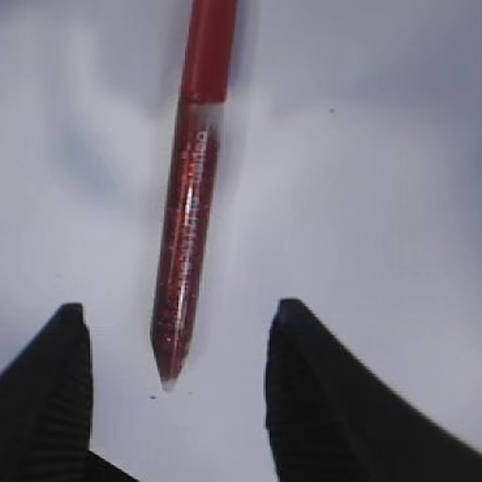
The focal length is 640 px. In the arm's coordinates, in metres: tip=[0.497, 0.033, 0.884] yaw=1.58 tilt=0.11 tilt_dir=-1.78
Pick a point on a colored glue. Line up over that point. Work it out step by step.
Colored glue: at (192, 197)
Spot straight below the gripper: (198, 168)
Gap right in the image ≈ -0.001 m
Gap up in the image ≈ -0.009 m
Image right, in the arm's axes = (cos(yaw), sin(yaw)) = (cos(1.58), sin(1.58)) = (-0.009, 1.000)
Image up, in the arm's axes = (-sin(yaw), cos(yaw)) = (-1.000, -0.009)
Move = gap right * image right + gap up * image up = -0.001 * (-0.009, 1.000) + (-0.009) * (-1.000, -0.009) = (0.009, -0.001) m
New position = tip + move = (0.497, 0.033) + (0.009, -0.001) = (0.506, 0.032) m
Distance to move = sqrt(0.009^2 + (-0.001)^2) = 0.009 m
Lined up before moving (within 0.02 m)? 0.009 < 0.02, so yes
